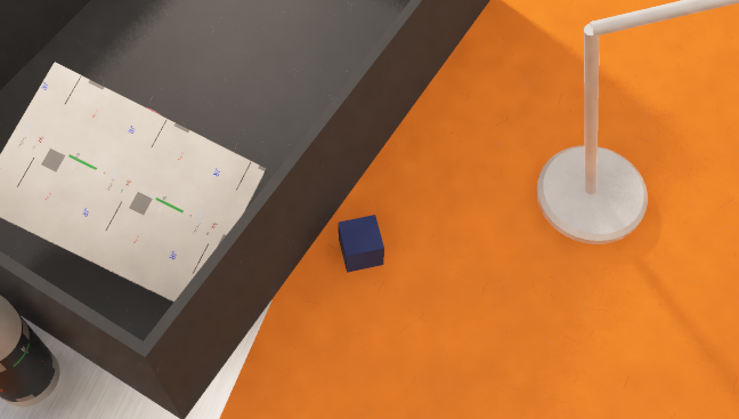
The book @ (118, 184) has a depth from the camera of 88.7 centimetres.
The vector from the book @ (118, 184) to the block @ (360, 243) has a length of 23.7 centimetres.
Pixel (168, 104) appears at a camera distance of 101.6 centimetres.
